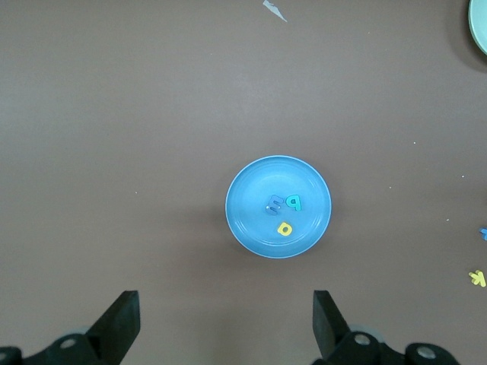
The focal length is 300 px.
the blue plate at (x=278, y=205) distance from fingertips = 16.2 inches.
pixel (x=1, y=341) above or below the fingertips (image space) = Below.
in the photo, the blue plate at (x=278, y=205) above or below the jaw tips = Above.
